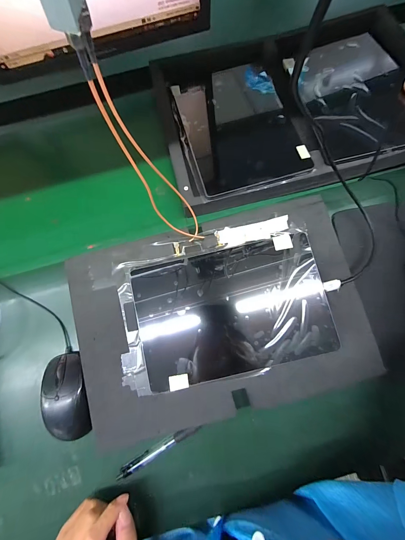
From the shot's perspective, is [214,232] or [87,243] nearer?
[214,232]

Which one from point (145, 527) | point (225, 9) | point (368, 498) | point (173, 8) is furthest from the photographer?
point (225, 9)

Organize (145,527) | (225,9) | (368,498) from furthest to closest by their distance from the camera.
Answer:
1. (225,9)
2. (145,527)
3. (368,498)

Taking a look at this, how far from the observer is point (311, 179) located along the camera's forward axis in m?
0.372

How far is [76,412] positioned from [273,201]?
0.403 meters

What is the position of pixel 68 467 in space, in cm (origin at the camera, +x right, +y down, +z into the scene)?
(-17.9, 26.4, 32.7)

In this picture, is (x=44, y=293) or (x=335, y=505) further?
(x=44, y=293)

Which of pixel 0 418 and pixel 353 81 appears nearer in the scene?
pixel 0 418

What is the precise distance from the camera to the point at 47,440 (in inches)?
13.11

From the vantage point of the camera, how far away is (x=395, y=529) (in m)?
0.190

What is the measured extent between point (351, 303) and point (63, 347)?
16.28 inches

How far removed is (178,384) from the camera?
12.33 inches

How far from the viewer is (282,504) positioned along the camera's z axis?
309 mm

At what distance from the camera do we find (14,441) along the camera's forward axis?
0.339m

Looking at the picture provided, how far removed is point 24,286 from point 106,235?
14.3 cm

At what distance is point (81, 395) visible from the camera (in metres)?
0.320

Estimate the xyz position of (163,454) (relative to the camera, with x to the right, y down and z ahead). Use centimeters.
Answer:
(-5.2, 24.5, 32.5)

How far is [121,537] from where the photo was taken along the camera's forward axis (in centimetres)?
26.2

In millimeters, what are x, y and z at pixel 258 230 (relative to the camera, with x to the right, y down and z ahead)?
(81, -56, 352)

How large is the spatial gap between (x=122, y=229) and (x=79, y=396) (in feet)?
0.821

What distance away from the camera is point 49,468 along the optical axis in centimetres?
32.7

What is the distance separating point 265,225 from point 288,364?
193 mm

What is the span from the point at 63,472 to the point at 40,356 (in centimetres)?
15.5
